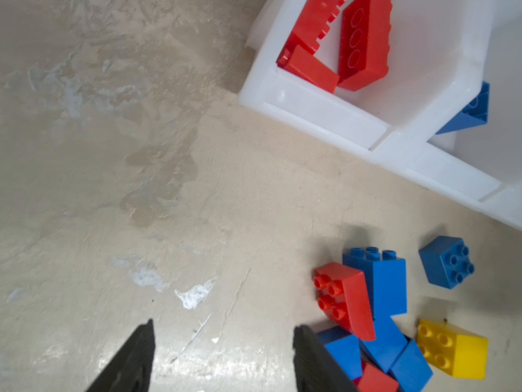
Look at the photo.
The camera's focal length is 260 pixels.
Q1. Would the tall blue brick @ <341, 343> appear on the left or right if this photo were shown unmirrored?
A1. right

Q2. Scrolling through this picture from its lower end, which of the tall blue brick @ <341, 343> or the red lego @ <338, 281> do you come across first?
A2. the tall blue brick

